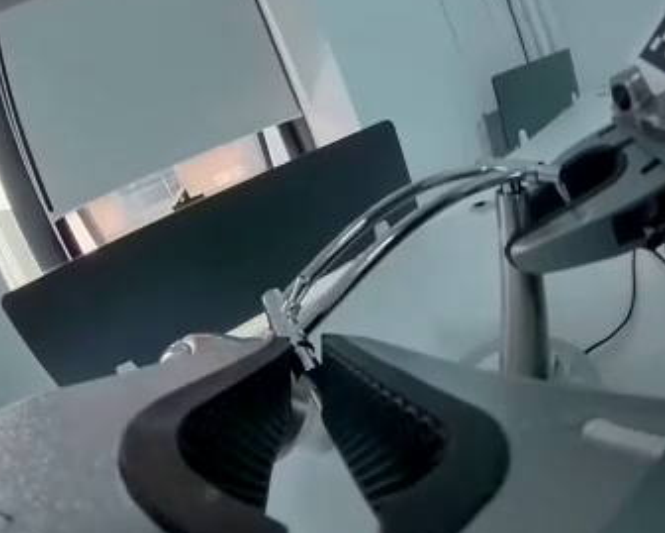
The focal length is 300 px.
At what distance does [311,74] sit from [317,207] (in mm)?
393

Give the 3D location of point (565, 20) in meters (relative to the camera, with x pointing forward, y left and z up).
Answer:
(0.897, -1.136, 1.064)

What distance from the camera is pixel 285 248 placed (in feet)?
1.787

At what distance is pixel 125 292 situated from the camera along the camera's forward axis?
1.413 ft

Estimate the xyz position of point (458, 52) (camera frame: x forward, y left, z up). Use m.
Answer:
(0.769, -0.426, 0.669)

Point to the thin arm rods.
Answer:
(377,228)

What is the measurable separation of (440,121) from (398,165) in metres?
0.313

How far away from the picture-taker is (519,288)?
0.607 ft

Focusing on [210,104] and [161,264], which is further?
[210,104]

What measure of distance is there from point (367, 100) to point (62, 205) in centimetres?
77.9

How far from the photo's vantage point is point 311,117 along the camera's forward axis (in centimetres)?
77.4

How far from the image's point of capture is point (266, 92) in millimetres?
707

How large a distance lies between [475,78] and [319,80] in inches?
23.31

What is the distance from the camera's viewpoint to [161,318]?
1.544 ft

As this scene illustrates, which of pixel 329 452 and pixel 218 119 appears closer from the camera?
pixel 329 452

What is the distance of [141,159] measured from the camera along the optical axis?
23.73 inches

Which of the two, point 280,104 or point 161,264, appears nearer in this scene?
point 161,264

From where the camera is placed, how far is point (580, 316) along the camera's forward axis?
1.044 feet
